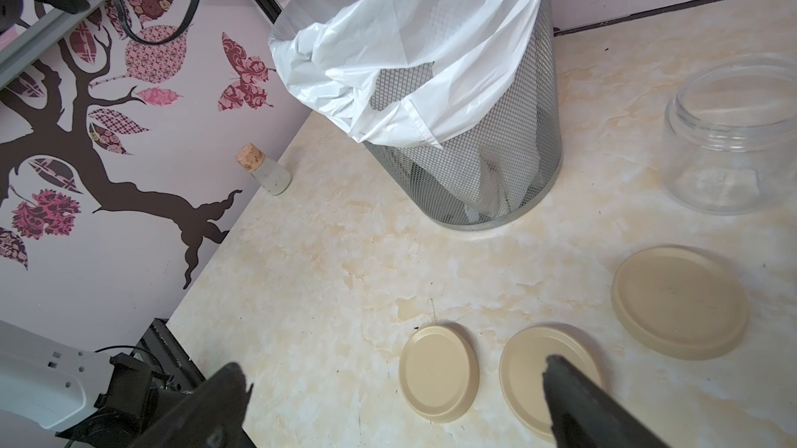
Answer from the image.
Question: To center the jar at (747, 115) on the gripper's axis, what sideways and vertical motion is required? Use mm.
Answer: right: 278 mm and up: 37 mm

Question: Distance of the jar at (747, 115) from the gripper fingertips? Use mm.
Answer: 336 mm

